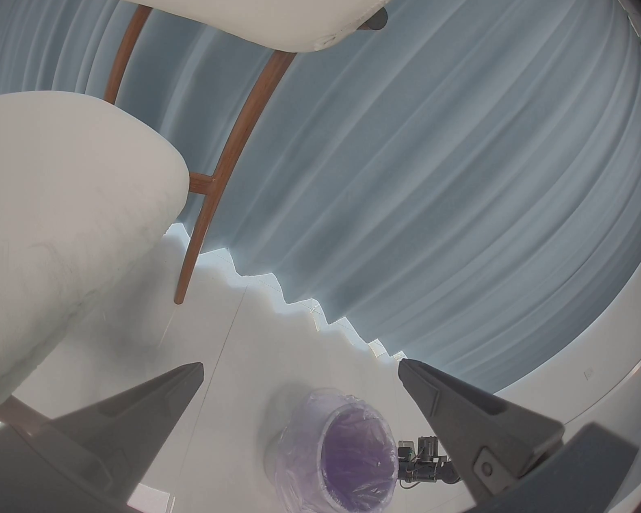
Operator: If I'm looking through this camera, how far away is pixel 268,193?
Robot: 0.563 m
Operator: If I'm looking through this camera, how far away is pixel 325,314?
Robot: 0.823 m
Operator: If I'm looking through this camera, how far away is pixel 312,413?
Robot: 0.356 m
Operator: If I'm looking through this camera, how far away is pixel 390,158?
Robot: 0.520 m
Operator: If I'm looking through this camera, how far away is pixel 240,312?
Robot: 0.626 m
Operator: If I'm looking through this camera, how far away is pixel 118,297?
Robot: 0.384 m
